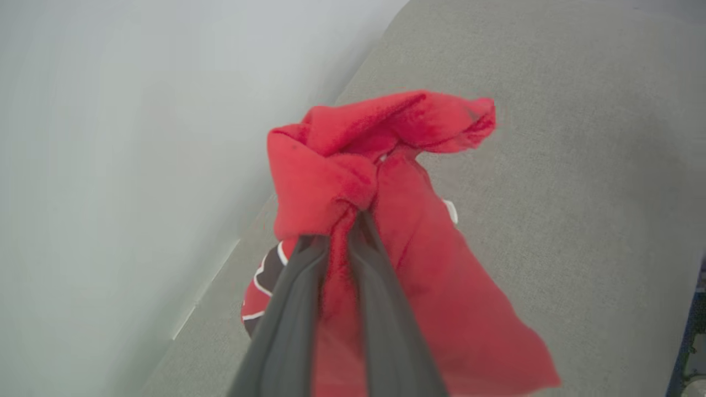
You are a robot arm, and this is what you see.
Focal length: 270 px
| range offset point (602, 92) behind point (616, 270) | 8.5 centimetres |
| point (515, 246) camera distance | 30.7 centimetres |
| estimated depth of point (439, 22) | 50.4 centimetres |
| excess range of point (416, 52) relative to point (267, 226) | 9.2 centimetres |
